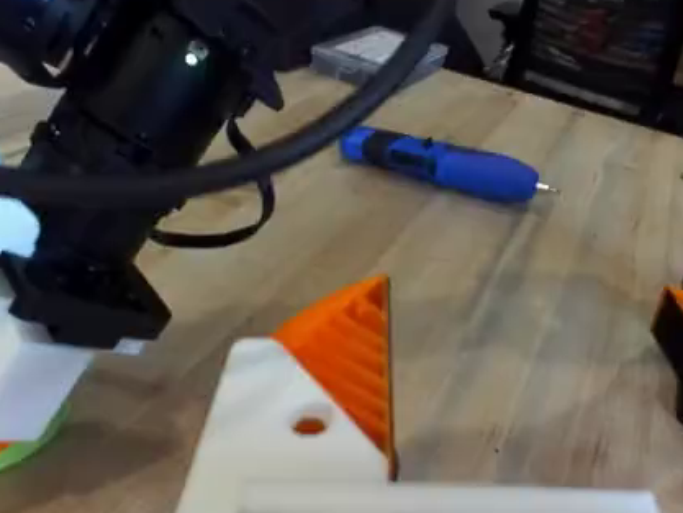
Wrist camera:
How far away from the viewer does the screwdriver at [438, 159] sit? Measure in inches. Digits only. 23.5
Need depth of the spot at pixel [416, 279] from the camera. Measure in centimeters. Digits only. 47.9
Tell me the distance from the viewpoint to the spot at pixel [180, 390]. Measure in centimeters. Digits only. 36.4
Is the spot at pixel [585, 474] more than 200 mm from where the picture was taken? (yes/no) Yes
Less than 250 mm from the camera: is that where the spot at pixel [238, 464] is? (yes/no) Yes
